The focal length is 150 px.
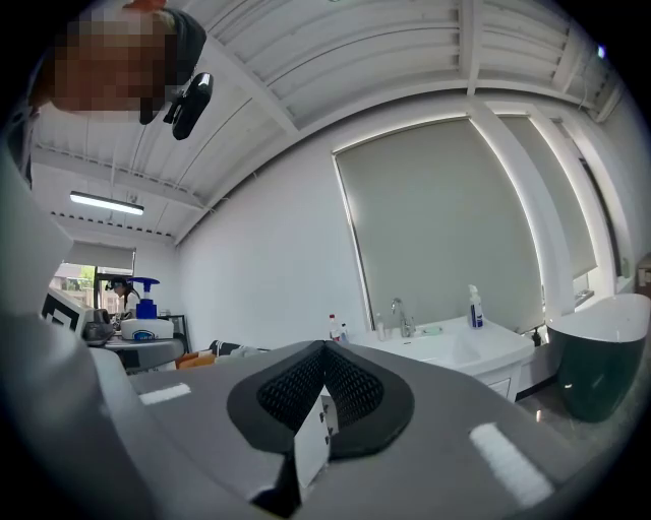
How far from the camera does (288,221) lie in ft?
4.564

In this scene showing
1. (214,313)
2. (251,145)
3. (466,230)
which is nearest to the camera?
(466,230)

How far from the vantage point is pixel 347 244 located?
1.127 metres

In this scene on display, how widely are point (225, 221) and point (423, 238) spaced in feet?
7.724

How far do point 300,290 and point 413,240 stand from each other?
3.230 ft

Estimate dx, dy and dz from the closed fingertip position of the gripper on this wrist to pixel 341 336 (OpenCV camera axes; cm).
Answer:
(10.9, 43.6, 84.3)

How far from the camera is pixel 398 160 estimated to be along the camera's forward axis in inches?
45.25

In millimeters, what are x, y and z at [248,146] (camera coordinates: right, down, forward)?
(-877, -1321, 1399)

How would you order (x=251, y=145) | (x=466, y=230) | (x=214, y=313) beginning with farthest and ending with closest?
(x=214, y=313)
(x=251, y=145)
(x=466, y=230)

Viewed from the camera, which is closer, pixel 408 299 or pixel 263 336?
pixel 408 299

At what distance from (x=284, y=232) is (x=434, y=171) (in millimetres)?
1435

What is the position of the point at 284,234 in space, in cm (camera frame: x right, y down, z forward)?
(-38.7, -26.5, 139.5)

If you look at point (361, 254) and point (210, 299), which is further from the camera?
point (210, 299)

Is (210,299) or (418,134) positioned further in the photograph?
(210,299)

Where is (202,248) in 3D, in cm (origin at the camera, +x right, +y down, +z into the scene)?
(-205.4, -23.7, 216.8)

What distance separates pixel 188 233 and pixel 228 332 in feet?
8.128

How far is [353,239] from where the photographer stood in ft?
3.985

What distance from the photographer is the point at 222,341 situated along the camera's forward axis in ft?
5.591

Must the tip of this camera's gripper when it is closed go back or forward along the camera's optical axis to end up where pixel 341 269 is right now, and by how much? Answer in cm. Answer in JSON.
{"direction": "forward", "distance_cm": 102.1}

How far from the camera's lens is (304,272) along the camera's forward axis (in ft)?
4.125

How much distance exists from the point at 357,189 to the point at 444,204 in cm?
73.5

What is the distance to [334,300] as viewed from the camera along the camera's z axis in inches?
44.36

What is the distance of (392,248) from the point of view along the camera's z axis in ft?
3.727

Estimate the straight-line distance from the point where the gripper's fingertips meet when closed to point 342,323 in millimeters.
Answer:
977

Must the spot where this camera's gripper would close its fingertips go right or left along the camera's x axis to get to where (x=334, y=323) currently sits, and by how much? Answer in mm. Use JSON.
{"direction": "right", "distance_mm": 59}

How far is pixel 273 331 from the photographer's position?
4.427ft

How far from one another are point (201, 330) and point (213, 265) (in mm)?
1164
